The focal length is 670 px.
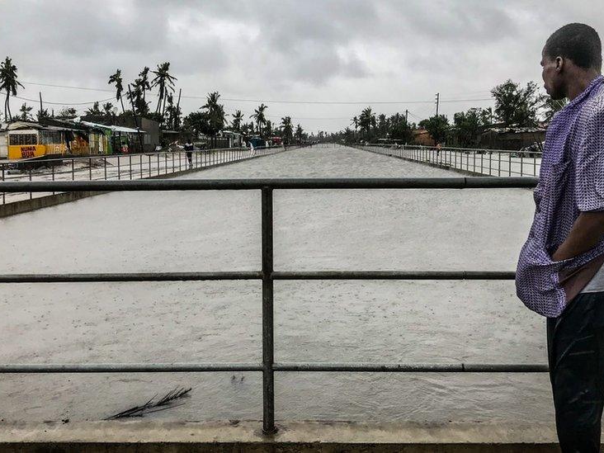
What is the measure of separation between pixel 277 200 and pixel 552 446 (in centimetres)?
1655

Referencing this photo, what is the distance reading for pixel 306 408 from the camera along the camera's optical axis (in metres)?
4.31

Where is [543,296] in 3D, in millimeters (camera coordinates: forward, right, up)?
(2028, 733, -213)

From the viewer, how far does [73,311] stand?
269 inches

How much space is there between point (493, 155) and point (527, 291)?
52189 mm

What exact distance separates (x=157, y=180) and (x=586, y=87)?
162 centimetres

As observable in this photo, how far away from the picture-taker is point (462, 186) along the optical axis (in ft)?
8.45

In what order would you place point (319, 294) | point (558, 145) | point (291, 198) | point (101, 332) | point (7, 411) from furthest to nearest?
point (291, 198) → point (319, 294) → point (101, 332) → point (7, 411) → point (558, 145)

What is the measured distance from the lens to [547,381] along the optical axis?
4.78 m

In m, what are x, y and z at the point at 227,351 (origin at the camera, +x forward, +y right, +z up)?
(5.33, -0.60, -1.00)

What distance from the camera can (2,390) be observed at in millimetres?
4671

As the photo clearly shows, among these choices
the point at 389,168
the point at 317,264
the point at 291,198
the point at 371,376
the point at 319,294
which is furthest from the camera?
the point at 389,168

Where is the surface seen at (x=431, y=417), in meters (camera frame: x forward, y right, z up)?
(4.10, 0.80, -1.17)

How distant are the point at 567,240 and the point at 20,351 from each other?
4793 millimetres

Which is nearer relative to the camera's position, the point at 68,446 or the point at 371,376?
the point at 68,446

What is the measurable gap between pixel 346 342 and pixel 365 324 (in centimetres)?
60

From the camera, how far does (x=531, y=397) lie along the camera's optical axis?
4.50m

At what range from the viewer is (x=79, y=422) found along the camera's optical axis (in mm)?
2853

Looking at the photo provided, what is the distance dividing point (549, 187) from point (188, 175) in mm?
30982

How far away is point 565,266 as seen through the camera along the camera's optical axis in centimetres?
198

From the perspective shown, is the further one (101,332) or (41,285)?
(41,285)

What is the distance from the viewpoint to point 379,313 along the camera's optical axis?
656 centimetres

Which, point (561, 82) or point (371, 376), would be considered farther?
point (371, 376)
